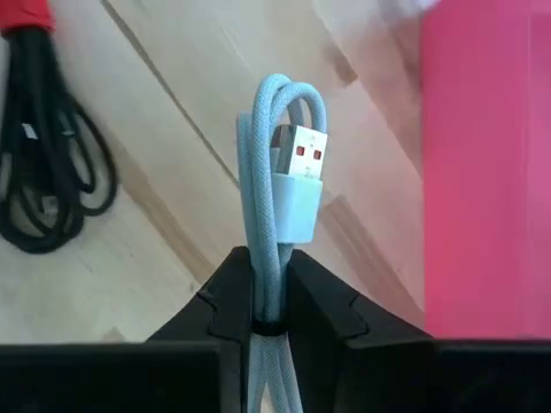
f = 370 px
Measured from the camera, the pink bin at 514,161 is 23cm away.
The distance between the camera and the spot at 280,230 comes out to 9cm.
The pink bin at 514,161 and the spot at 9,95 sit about 27cm from each other.
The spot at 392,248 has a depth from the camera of 21cm.
